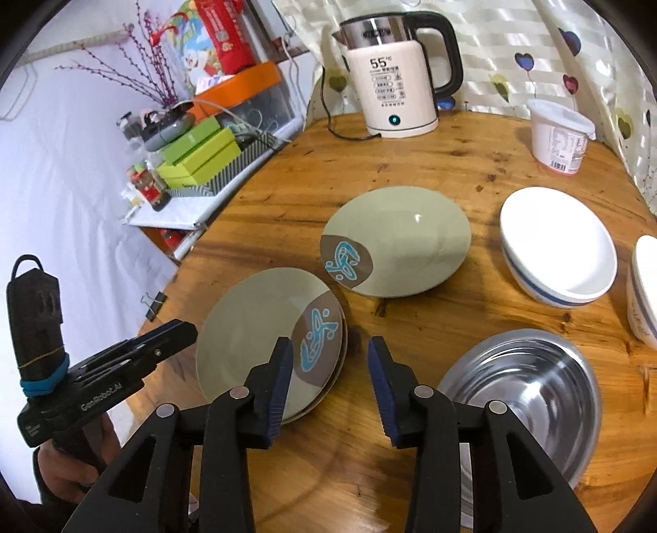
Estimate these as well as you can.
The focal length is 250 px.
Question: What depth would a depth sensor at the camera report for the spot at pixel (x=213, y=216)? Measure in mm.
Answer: 503 mm

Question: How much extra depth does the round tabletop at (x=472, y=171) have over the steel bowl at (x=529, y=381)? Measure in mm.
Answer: 155 mm

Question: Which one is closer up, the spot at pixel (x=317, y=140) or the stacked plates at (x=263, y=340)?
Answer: The stacked plates at (x=263, y=340)

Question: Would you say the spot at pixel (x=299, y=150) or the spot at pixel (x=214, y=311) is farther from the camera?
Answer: The spot at pixel (x=299, y=150)

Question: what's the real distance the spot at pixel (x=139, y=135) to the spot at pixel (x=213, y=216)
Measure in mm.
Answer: 336 mm

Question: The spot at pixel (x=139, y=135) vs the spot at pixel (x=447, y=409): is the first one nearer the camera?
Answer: No

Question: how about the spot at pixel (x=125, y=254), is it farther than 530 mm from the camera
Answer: Yes

